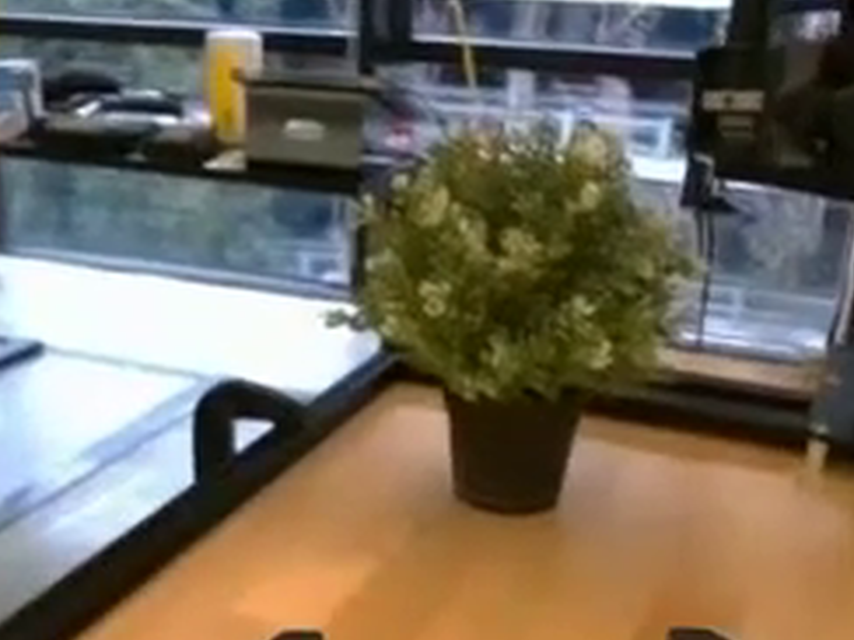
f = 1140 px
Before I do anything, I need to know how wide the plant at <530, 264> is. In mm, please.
173 millimetres
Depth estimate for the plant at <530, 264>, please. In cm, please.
58.0 centimetres
